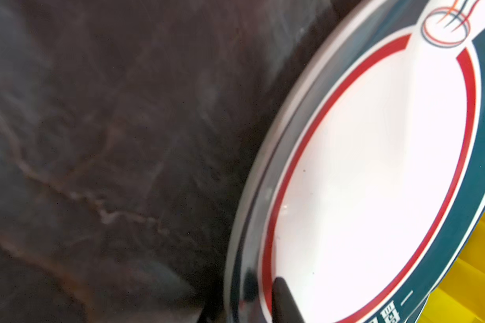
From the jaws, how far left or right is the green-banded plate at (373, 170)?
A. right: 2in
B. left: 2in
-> A
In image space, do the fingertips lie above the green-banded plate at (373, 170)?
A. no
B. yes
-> A
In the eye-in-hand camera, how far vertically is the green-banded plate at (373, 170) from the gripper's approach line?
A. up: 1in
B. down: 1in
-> A
